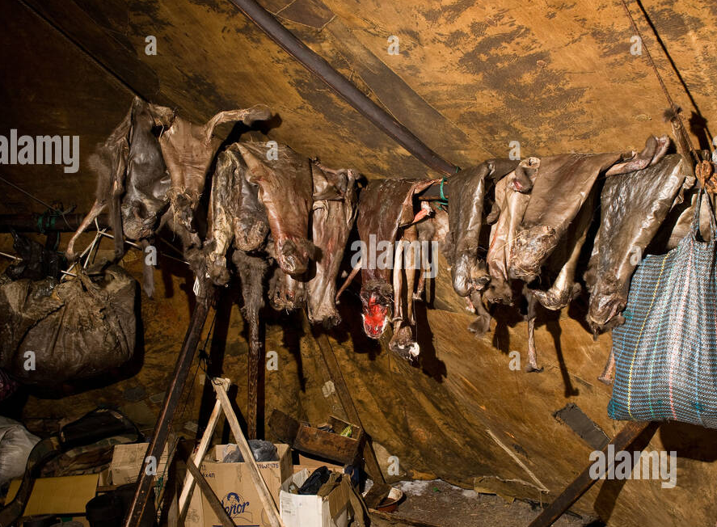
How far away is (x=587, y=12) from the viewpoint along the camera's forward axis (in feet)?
6.66

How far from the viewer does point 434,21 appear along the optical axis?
2374 millimetres

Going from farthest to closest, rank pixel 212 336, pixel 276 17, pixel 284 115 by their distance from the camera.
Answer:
pixel 212 336, pixel 284 115, pixel 276 17

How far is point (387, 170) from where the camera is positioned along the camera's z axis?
327 centimetres

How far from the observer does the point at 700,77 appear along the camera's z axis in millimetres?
2008

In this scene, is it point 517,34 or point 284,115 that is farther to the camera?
point 284,115

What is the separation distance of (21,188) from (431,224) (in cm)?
325

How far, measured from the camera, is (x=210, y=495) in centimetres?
376

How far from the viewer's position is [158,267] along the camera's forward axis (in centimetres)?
468

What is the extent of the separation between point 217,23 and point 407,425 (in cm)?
344

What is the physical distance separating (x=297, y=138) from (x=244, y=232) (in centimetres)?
77

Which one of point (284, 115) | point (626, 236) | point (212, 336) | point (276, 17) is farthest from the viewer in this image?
point (212, 336)

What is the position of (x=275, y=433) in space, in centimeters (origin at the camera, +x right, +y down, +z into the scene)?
(-71, 146, 487)

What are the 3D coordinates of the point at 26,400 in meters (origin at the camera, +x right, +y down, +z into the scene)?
(-2.84, 1.19, 5.04)

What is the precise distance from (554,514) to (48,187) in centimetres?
411

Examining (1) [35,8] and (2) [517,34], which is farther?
(1) [35,8]

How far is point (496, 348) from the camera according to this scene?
11.3ft

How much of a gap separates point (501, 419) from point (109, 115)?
11.2ft

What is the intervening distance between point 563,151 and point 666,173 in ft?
1.83

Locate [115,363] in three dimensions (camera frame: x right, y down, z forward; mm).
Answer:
(-1799, 752, 4348)

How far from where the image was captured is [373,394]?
16.2 ft

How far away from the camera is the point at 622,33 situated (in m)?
2.02

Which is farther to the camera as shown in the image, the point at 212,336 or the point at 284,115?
the point at 212,336
